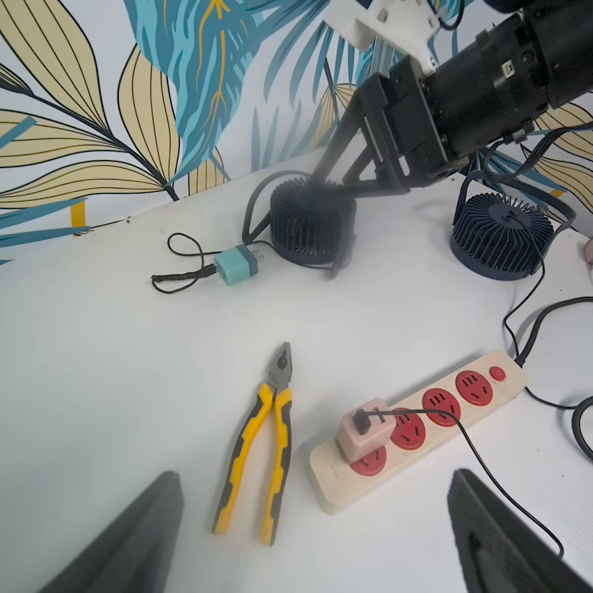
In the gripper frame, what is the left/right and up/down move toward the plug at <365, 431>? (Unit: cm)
3.9 cm right; 10.8 cm down
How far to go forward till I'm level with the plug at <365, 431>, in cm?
11.5 cm
